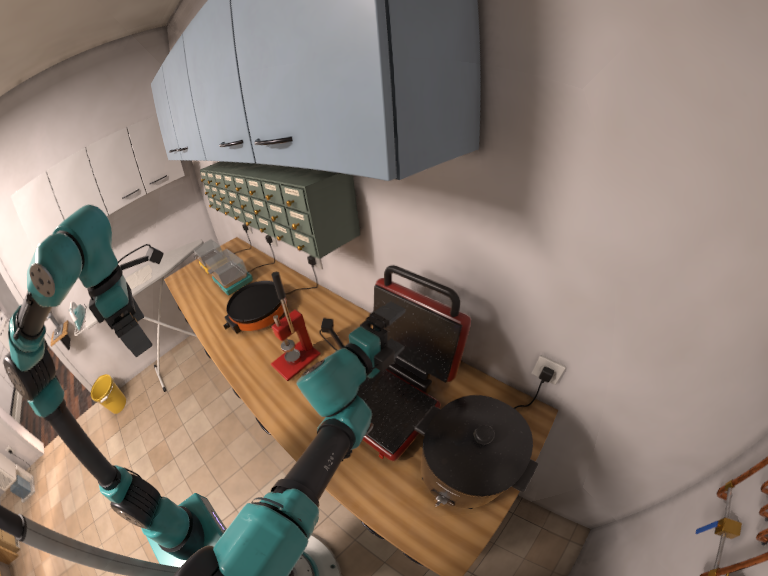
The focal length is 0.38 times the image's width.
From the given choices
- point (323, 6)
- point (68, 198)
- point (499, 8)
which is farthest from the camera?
point (68, 198)

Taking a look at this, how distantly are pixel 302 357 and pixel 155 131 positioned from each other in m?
1.789

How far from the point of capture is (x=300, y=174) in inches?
32.69

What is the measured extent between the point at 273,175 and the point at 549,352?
0.987 m

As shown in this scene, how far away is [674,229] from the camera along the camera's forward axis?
1.134 feet

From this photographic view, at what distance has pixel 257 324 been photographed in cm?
110.6

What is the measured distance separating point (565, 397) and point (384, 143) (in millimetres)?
836

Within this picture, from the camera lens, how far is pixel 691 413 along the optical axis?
42.0 cm

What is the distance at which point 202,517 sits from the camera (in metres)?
0.589

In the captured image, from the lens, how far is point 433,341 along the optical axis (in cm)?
75.2

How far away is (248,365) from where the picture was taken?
3.256ft

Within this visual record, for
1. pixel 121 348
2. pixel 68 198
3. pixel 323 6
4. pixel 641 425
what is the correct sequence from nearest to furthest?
pixel 323 6 → pixel 641 425 → pixel 68 198 → pixel 121 348

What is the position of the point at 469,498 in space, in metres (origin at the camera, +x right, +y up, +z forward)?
(0.176, -0.434, 0.481)

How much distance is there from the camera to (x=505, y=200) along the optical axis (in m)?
0.579

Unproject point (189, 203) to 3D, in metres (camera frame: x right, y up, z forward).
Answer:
(-1.594, 0.693, 1.980)

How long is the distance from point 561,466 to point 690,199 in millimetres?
1064

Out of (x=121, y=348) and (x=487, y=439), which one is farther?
(x=121, y=348)

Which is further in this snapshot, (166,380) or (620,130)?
(166,380)

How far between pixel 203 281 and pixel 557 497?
2.199 m

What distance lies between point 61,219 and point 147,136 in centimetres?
79.2

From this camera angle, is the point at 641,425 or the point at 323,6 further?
the point at 641,425

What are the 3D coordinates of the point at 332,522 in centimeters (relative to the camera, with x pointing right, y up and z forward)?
(-27.5, -125.1, 120.6)

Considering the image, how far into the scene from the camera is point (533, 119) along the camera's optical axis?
0.442 m
